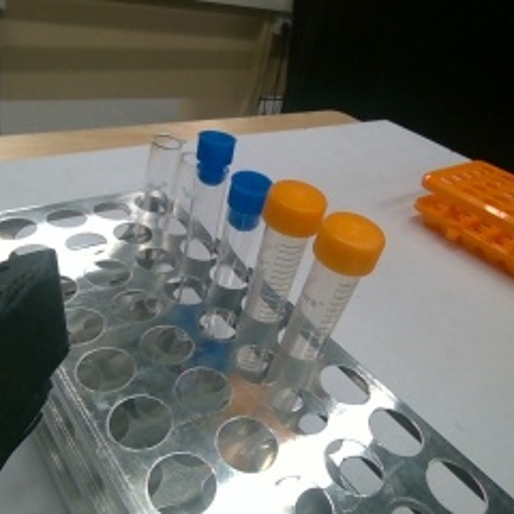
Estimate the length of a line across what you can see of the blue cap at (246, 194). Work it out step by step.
Real size: about 2.3 cm
Edges: (235, 228), (254, 171)
Size in pixels = sqrt((254 - 235)^2 + (228 - 171)^2) = 60 px
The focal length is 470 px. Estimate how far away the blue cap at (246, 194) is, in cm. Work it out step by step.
Depth = focal length * real size / size in pixels = 470 * 2.3 / 60 = 18.0 cm
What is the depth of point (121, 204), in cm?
24.3
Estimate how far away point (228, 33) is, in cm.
178.9
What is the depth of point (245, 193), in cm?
17.0
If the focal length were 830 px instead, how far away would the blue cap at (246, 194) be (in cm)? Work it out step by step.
Depth = focal length * real size / size in pixels = 830 * 2.3 / 60 = 31.8 cm
